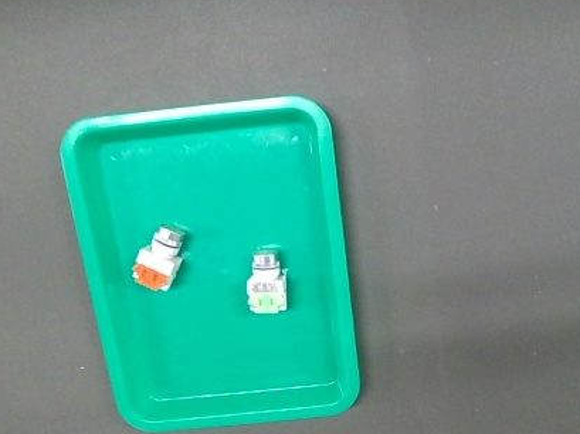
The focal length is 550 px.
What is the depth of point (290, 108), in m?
0.523
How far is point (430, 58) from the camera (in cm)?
53.6
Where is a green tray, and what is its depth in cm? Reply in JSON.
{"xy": [238, 175], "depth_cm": 56.1}
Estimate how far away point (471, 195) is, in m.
0.568
